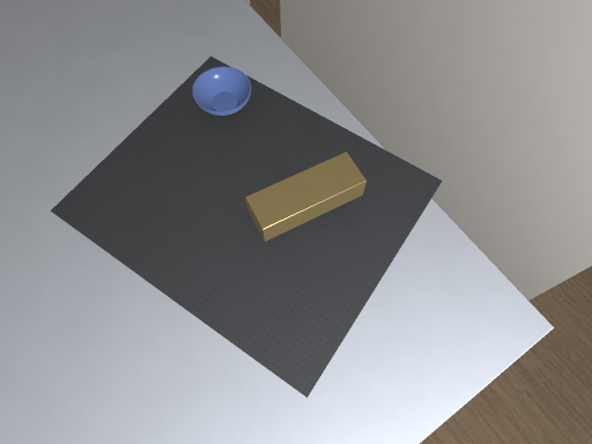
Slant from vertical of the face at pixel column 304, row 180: 90°
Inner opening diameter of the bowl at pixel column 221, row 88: 8.7 cm
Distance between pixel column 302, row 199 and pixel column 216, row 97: 25.0 cm
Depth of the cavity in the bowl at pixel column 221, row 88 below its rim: 3.0 cm
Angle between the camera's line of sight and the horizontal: 65°
